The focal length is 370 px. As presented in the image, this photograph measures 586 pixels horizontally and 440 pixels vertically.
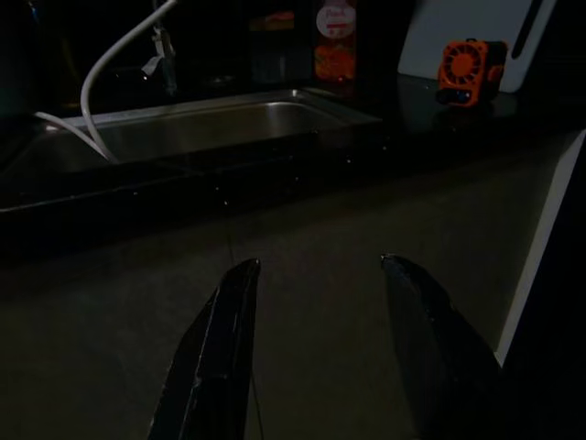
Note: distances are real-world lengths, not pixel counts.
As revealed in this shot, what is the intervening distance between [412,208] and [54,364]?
48.4cm

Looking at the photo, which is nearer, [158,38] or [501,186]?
[501,186]

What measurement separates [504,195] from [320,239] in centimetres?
32.9

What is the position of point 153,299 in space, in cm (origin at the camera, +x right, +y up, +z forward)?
(-16.1, -10.0, 42.9)

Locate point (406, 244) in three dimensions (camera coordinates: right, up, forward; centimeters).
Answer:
(17.0, -4.6, 55.0)

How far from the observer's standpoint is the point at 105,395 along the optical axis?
1.529 feet

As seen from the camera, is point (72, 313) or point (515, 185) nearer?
point (72, 313)

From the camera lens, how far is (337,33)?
749 millimetres

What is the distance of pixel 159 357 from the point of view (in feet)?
1.542

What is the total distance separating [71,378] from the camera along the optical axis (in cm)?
43.6

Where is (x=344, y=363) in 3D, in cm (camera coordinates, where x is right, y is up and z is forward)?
(8.8, -25.3, 62.2)

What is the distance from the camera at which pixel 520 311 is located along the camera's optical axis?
0.728 meters

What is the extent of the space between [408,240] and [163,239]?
34.4 centimetres

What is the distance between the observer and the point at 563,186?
2.005ft

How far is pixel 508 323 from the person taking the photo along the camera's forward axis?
762 mm

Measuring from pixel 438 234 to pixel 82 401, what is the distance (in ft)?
1.753

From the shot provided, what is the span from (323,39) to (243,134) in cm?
25.7

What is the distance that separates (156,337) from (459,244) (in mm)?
473

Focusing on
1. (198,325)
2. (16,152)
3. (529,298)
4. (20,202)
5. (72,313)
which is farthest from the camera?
(529,298)

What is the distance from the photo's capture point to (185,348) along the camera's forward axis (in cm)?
7.3

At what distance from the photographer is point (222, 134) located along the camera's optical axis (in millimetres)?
801

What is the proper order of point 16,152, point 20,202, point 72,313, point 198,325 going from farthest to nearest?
point 16,152, point 72,313, point 20,202, point 198,325

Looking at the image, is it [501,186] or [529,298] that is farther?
[529,298]
